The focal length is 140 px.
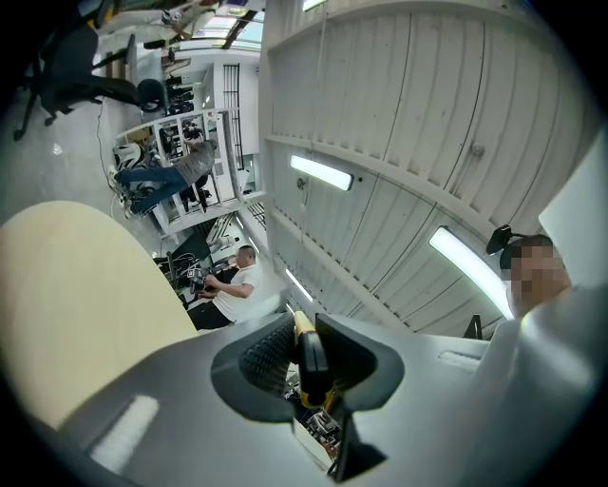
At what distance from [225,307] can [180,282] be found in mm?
472

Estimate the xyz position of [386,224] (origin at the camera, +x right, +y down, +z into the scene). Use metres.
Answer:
(1.055, -0.232, 1.657)

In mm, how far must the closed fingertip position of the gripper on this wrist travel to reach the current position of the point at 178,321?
864

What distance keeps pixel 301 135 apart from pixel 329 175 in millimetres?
1177

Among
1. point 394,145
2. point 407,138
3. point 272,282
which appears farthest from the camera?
point 272,282

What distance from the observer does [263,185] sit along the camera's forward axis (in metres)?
3.542

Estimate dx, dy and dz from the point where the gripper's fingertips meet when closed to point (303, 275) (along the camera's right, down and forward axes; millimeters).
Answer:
(21, 946, 4161)

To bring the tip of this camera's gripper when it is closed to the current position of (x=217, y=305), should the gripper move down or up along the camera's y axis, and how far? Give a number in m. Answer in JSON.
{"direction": "down", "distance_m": 0.538}

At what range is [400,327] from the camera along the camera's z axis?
6.185 feet

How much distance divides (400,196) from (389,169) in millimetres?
351

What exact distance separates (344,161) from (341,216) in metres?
0.833

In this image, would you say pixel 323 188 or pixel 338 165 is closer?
pixel 338 165

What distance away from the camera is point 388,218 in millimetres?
1604

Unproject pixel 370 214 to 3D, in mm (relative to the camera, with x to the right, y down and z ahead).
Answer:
(903, -374, 1800)

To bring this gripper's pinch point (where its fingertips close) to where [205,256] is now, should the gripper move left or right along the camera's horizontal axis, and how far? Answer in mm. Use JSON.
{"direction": "left", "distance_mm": 1075}

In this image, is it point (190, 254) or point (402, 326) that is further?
point (402, 326)

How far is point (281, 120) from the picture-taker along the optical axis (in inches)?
91.13

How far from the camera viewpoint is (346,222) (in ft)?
7.188

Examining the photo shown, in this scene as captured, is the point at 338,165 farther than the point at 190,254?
Yes

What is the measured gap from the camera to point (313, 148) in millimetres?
1851

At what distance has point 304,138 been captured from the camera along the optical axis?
2111 millimetres

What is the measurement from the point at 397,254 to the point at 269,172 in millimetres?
3266

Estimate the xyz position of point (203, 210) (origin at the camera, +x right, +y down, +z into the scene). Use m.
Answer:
(-1.976, -0.635, 2.514)

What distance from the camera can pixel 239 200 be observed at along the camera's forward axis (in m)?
3.007

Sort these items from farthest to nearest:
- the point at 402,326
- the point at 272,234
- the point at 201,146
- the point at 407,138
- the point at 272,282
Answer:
the point at 272,282
the point at 272,234
the point at 402,326
the point at 201,146
the point at 407,138

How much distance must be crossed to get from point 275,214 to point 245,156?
21.646 ft

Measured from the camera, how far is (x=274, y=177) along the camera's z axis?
3.447 meters
